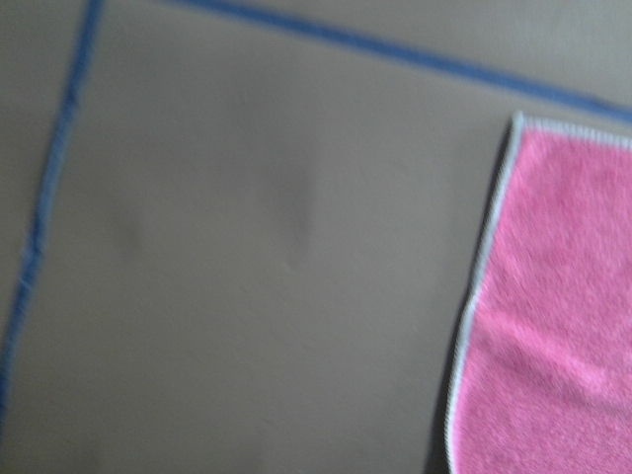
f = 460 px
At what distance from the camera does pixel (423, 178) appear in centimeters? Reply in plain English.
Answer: The camera is 27.1 cm from pixel (423, 178).
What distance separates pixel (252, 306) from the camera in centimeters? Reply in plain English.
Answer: The depth is 27.2 cm.
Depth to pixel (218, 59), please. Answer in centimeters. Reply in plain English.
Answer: That's 26.0 cm.
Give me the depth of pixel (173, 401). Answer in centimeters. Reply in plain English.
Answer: Depth: 27.5 cm.
